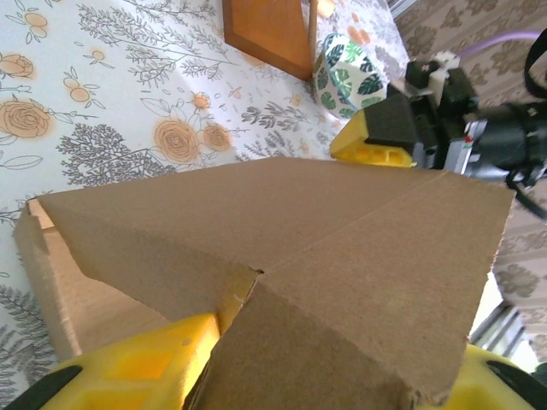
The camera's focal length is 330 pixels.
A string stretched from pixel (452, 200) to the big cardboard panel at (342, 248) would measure 3.0 inches.
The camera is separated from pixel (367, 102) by 18.2 inches.
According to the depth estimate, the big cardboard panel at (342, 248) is 3.8 inches from the camera.
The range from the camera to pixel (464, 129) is 8.3 inches.
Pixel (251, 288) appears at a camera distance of 3.1 inches.
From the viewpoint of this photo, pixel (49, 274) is 7.0 inches away.
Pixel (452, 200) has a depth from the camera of 5.6 inches.
